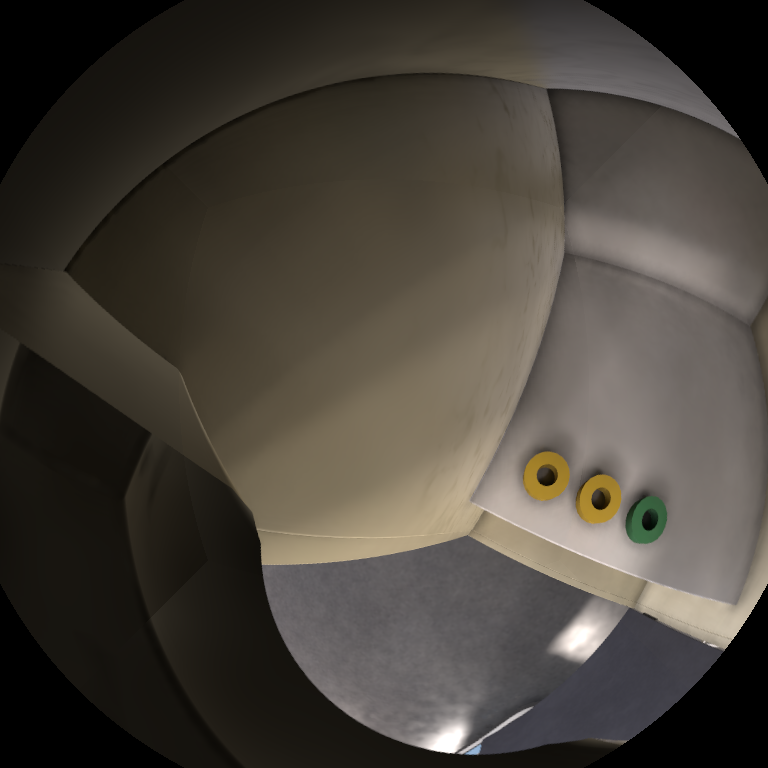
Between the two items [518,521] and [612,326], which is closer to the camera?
[518,521]

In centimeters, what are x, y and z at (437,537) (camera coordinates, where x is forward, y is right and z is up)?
(25.4, 6.0, -17.2)

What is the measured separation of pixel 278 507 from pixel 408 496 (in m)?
0.084

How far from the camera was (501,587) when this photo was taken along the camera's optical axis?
535 mm

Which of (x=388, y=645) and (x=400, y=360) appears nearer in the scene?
(x=400, y=360)

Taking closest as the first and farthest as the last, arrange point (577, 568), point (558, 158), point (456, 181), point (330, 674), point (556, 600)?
point (456, 181) → point (558, 158) → point (577, 568) → point (556, 600) → point (330, 674)

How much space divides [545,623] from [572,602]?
0.097m

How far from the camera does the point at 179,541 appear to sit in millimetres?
17

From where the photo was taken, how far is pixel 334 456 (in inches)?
2.92

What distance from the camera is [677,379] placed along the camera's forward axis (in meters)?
0.222

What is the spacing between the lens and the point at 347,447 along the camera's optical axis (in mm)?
78

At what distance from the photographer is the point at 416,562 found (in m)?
0.675

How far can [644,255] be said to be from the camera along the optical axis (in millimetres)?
292

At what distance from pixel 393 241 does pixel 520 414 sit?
13.21 inches

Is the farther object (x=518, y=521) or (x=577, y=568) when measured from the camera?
(x=577, y=568)

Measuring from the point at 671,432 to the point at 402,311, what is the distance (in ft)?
1.413

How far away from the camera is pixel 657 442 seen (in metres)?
0.210

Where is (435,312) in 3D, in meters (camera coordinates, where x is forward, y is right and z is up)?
(0.091, 0.019, 0.026)

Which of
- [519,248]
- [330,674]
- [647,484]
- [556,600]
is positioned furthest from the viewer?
[330,674]

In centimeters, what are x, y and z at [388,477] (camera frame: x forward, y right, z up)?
(10.5, 0.2, -3.9)

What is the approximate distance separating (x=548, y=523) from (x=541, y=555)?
37.0 centimetres

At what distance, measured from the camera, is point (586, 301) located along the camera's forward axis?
363 millimetres
